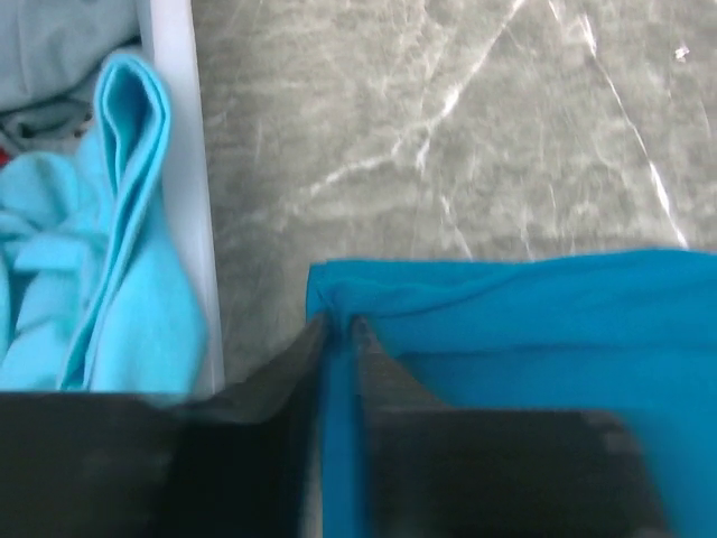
<question>Is the cloth at (611,331) at a distance of less than 10cm from the tips of the gripper fingers? True or false?</question>
<answer>false</answer>
